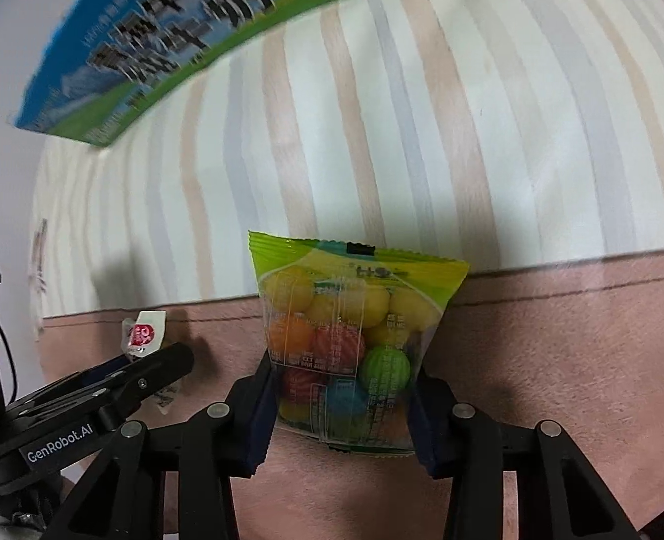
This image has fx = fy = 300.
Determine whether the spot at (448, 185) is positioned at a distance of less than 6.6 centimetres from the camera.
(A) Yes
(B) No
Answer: B
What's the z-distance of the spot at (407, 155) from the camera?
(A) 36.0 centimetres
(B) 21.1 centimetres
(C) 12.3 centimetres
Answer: C
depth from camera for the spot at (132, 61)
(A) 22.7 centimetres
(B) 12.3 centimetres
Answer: B
